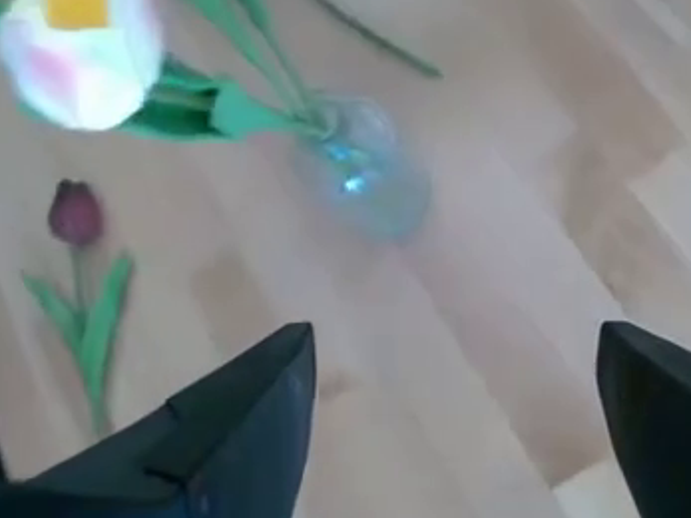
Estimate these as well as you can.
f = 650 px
The picture puts pixel column 110, row 72 at a depth of 141 millimetres.
Along the camera's viewing axis, pixel column 243, row 515 is 71 millimetres out.
Pixel column 108, row 96 appears at a camera distance of 147 millimetres.
Pixel column 646, row 489 appears at a camera distance of 90 millimetres.
Pixel column 112, row 224 sits 504 millimetres from the camera.
The distance between the lens and pixel column 472, row 46 is 437 millimetres.
